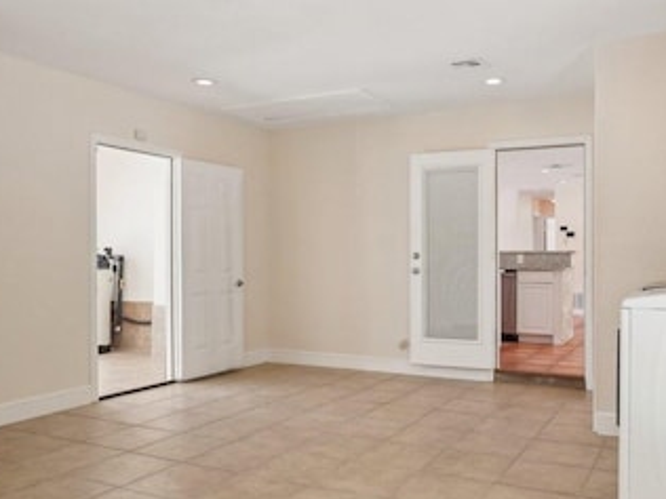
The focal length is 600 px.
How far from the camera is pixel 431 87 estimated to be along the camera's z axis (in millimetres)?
4933

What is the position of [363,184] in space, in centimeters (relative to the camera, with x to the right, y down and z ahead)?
(35, -66, 614)

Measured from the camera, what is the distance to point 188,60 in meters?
4.38

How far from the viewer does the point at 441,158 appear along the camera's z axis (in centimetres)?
562

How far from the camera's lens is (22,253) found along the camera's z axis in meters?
4.50

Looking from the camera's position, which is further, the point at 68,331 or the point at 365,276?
the point at 365,276

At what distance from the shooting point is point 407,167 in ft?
19.3

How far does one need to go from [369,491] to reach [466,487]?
1.59 ft

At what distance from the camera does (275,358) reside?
667 centimetres

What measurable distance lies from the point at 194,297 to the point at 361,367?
1.78 m

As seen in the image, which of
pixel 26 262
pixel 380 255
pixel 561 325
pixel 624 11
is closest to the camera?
pixel 624 11

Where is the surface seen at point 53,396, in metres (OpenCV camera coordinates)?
(-2.01, 1.09, 4.64)

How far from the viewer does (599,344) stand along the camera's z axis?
3702 millimetres

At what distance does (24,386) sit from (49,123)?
74.6 inches

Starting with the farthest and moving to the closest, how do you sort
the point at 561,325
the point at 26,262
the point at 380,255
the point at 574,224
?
the point at 574,224 > the point at 561,325 > the point at 380,255 > the point at 26,262

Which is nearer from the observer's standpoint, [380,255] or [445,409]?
[445,409]

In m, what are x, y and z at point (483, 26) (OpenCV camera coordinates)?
(0.93, -1.35, 3.55)

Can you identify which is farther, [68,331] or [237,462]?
[68,331]

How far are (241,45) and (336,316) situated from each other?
311 centimetres

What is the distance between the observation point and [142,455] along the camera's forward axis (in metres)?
3.57

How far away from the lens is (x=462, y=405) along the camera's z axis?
4558 mm

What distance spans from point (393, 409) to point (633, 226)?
7.16ft

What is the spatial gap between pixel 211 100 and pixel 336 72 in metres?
1.39
